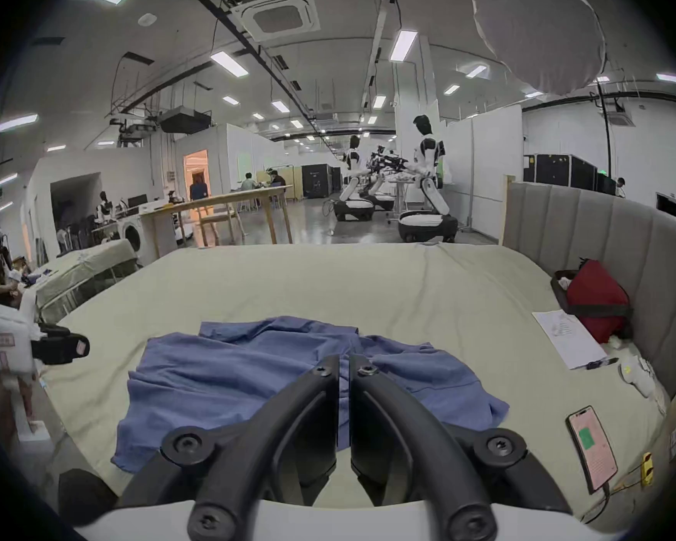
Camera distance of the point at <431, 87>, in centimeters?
414.3
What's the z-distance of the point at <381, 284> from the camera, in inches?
26.0
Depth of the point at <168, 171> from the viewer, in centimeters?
561.5
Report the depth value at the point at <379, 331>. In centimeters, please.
45.8
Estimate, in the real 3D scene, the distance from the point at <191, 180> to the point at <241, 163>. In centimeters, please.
202.1
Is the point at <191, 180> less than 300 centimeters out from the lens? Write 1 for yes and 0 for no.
0
